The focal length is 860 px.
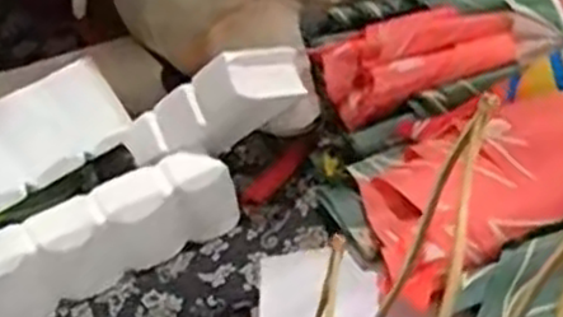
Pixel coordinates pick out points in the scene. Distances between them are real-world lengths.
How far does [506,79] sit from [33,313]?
0.562 metres

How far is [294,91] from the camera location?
2.973 ft

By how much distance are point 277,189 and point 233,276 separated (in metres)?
0.131

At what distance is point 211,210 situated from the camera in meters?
0.953

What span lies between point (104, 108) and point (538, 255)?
0.535 metres

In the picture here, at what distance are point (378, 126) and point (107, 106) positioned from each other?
32.6cm

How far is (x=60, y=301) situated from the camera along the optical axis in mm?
928

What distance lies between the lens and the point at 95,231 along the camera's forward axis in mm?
889

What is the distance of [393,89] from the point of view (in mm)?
934

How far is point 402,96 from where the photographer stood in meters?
0.940

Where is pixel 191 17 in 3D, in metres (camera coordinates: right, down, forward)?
(-0.101, -0.160, 1.018)

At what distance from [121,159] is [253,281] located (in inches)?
8.43

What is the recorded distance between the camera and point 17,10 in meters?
1.312

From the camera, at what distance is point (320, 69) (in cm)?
97.7

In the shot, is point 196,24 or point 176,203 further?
point 196,24

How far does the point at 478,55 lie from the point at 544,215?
8.08 inches

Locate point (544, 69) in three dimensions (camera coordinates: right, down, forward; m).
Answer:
(0.289, -0.098, 0.936)

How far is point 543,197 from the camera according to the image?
32.84 inches

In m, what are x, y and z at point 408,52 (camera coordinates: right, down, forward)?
(0.138, -0.113, 0.932)
